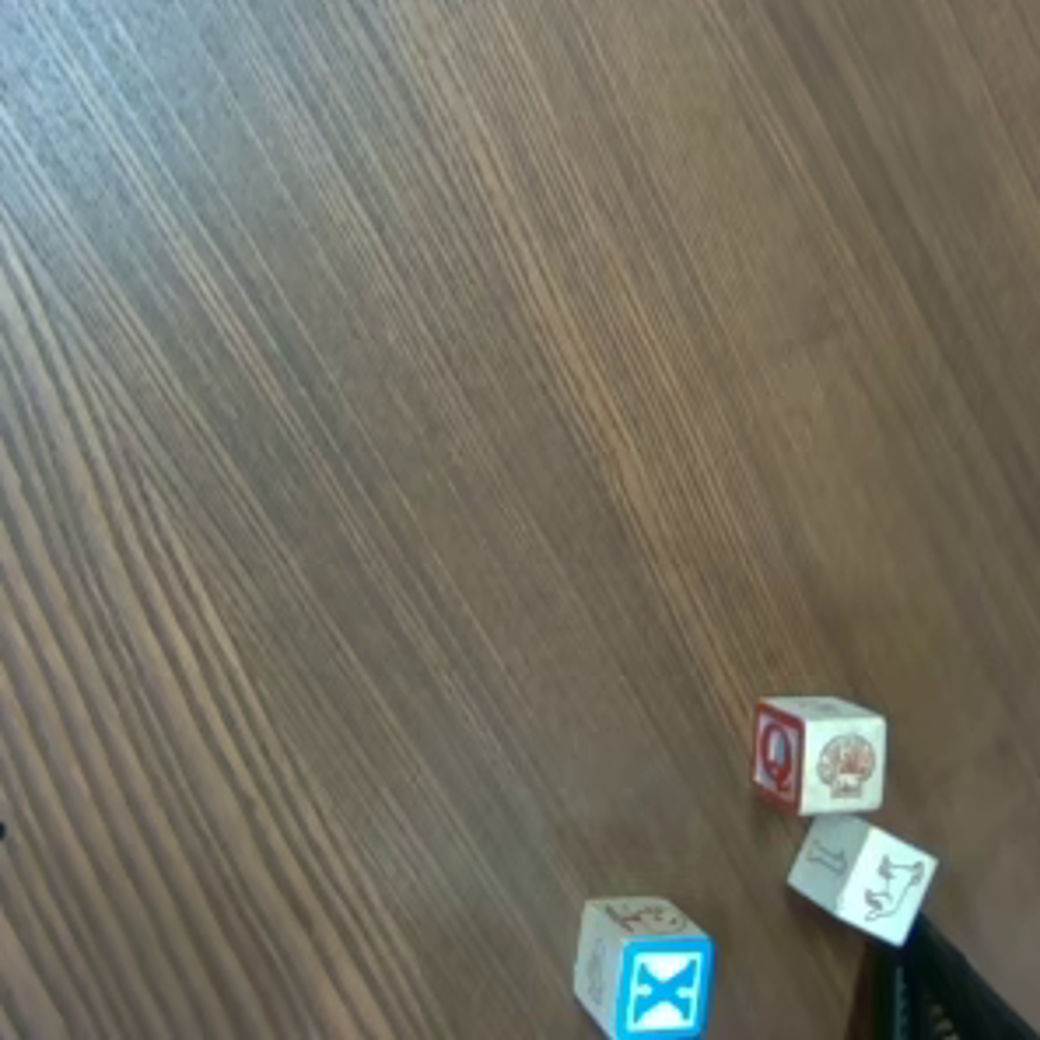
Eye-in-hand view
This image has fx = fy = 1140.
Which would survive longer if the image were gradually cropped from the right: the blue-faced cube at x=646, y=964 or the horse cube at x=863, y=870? the blue-faced cube
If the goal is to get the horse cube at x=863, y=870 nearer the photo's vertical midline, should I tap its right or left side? right
